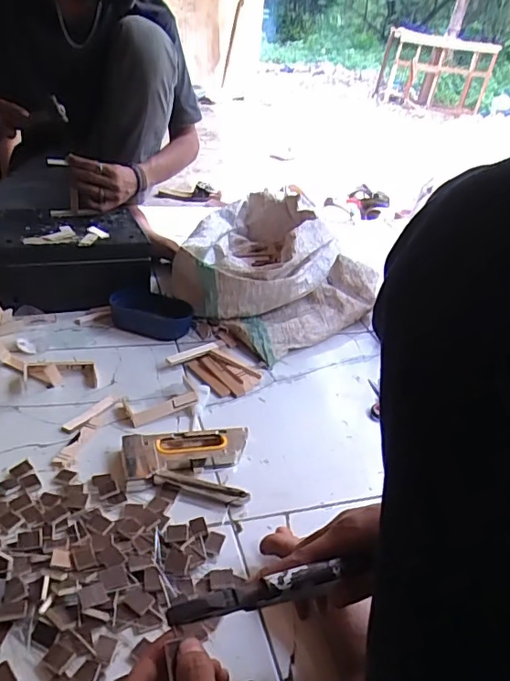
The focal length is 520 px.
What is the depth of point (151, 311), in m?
0.93
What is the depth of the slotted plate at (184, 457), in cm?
68.7
